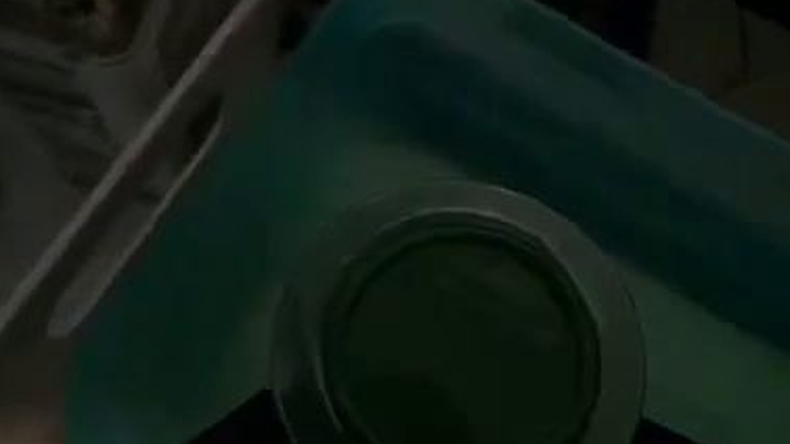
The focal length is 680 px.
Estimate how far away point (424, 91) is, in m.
0.181
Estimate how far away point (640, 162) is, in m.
0.164
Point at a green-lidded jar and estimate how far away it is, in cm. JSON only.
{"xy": [462, 363], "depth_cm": 8.1}
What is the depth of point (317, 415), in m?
0.078
